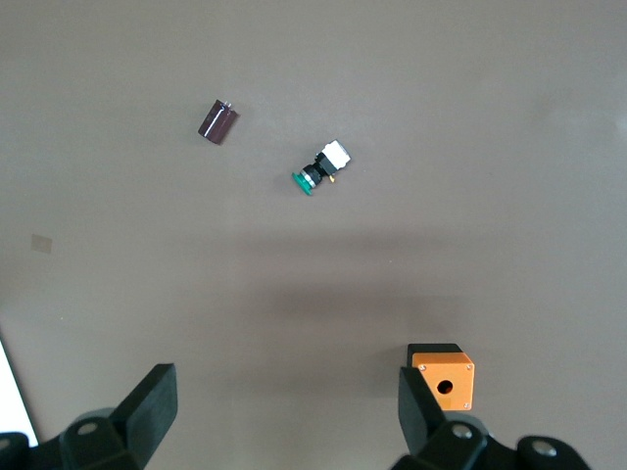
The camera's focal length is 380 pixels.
[INFO] pre-approach end effector alignment for the green-capped button seen at x=318, y=171 (cm; positive means right and up): (1.8, 10.6)
[INFO] viewer distance to the green-capped button seen at x=318, y=171 (cm): 51.1
